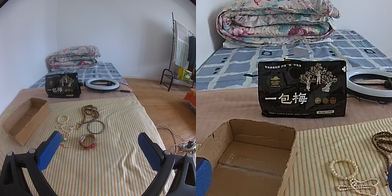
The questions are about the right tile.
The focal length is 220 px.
| the black snack bag at (302,89) z-depth (inches) | 22 |
| the open cardboard box at (245,180) camera distance (inches) | 15 |
| lens-to-pixel (227,39) distance (inches) | 49 |
| pixel (246,166) camera range (inches) | 16 |
| the folded floral quilt at (276,23) compared to pixel (352,32), nearer | folded floral quilt at (276,23) |
